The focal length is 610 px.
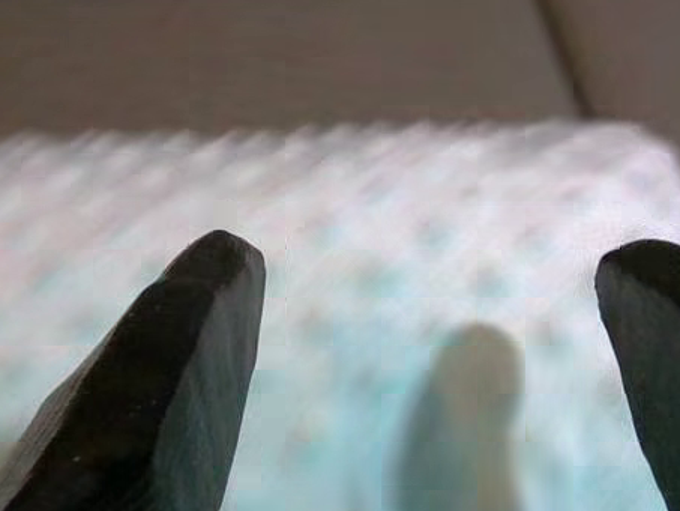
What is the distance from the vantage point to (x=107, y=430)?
0.199ft

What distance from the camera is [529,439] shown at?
4.71 inches

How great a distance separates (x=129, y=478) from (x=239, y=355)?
0.04m

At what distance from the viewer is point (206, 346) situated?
2.90 inches

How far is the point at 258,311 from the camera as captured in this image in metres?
0.11

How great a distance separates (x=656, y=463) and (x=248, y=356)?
6.4cm

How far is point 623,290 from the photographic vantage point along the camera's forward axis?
9.1 centimetres

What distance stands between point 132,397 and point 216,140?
0.14 m

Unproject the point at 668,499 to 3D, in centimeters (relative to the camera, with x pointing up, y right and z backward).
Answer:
(-3.4, 4.6, -8.4)

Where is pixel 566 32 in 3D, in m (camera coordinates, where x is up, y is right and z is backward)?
(0.156, 0.159, -0.405)

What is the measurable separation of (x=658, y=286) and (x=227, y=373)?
6.0 centimetres

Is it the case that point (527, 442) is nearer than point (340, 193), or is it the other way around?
point (527, 442)

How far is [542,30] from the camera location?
0.40 metres

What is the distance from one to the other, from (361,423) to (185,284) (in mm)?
59

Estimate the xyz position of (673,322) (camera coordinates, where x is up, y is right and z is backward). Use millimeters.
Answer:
(-9, 43, -76)

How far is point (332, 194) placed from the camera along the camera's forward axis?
0.557ft

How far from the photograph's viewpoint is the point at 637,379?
0.09 m

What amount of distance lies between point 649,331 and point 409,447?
5.6 centimetres

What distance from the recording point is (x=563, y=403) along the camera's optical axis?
4.83 inches
